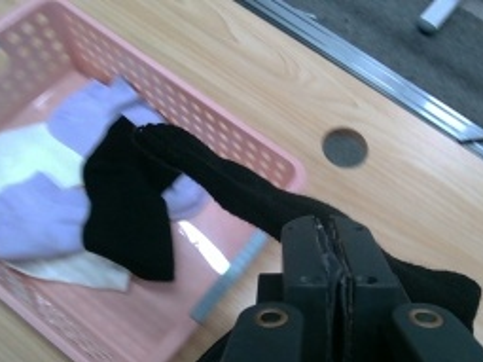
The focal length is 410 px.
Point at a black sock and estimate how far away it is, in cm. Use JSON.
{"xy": [127, 226], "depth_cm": 34.4}
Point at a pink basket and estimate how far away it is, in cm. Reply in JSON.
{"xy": [118, 330], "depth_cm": 34.9}
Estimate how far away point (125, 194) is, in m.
0.36
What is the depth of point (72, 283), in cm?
35.6
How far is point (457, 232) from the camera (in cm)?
41.6
